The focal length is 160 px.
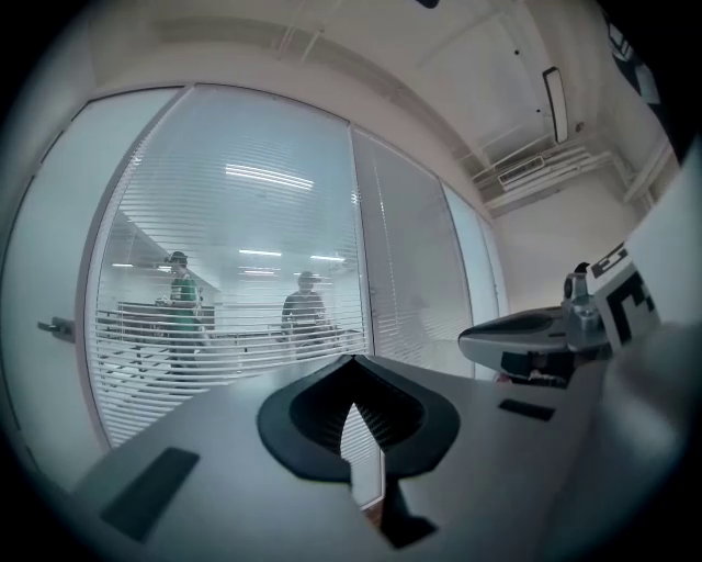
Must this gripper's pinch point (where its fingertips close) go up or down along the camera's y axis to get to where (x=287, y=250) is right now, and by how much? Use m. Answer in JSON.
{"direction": "up", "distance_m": 0.149}

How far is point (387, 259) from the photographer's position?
2.547 ft

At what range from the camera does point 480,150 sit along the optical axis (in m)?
1.950

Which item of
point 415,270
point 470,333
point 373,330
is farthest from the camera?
point 415,270

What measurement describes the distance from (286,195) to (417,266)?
737 millimetres

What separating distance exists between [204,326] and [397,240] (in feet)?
2.876

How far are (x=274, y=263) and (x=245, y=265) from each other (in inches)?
3.64

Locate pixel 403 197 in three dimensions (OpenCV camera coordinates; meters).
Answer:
(0.331, -0.527, 0.974)

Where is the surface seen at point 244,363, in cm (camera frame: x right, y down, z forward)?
(-31.0, 24.6, 39.9)

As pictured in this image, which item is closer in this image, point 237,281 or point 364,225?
point 237,281

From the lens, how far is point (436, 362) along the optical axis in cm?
83.2

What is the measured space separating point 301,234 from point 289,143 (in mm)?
475

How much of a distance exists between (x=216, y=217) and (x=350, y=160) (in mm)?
720

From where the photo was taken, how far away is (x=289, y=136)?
61.1 cm

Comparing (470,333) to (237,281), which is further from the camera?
(237,281)

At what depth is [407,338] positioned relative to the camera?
29.25 inches

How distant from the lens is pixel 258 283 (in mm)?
467

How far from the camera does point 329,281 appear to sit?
1.968 feet

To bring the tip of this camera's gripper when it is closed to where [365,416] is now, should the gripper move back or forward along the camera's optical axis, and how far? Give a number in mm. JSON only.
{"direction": "back", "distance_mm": 22}

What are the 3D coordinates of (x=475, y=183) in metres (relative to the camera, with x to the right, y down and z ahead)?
(2.445, -1.879, 2.546)

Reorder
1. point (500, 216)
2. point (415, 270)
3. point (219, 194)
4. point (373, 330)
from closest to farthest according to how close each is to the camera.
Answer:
1. point (219, 194)
2. point (373, 330)
3. point (415, 270)
4. point (500, 216)

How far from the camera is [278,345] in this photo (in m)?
0.461

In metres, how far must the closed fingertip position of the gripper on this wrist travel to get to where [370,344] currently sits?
0.565

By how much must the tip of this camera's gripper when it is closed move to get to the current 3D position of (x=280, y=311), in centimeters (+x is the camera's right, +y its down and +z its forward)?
(-23.0, 4.8, 37.8)

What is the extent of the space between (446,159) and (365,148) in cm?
178.2

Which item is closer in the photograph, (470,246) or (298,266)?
(298,266)

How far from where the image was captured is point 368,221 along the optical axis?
2.493 ft
